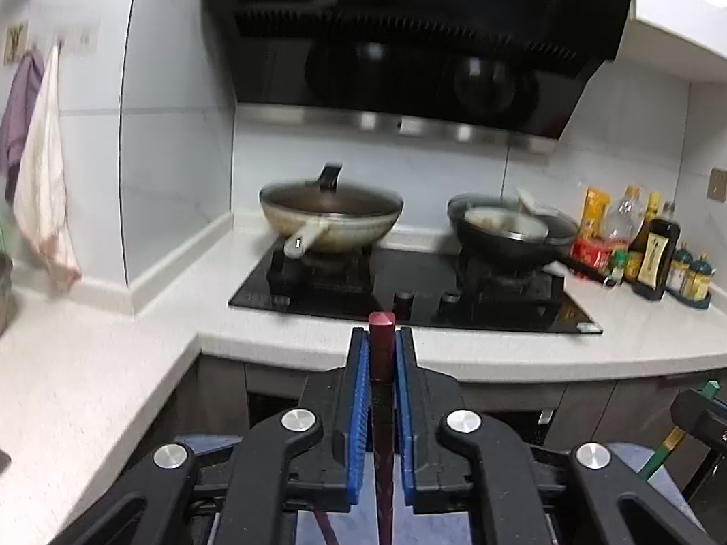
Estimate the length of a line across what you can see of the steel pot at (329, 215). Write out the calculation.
True size ~ 17.5 cm
Edge pixels: (321, 173), (348, 250)
Apparent size = sqrt((348 - 321)**2 + (250 - 173)**2) = 82 px
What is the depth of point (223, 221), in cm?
110.2
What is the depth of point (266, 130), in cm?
114.2
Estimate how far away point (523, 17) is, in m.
0.747
